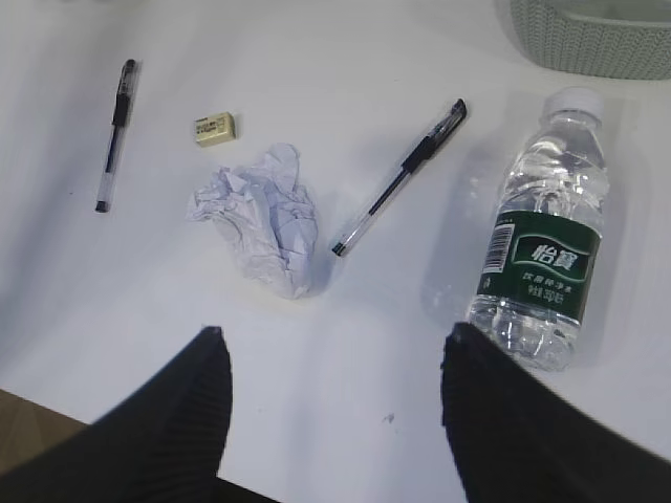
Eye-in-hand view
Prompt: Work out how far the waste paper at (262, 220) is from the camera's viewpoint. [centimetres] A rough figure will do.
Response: 35

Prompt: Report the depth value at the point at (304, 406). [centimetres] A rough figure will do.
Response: 36

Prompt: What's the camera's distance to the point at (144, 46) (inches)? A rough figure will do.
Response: 20

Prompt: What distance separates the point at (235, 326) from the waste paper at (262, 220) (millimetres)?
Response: 96

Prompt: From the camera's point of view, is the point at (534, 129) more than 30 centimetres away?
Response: yes

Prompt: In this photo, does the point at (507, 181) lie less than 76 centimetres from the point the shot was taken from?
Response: yes

